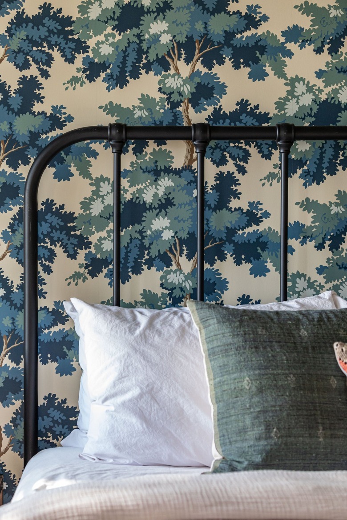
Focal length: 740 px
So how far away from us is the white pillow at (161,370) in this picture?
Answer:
1.80 meters
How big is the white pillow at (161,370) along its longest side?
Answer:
0.75 meters
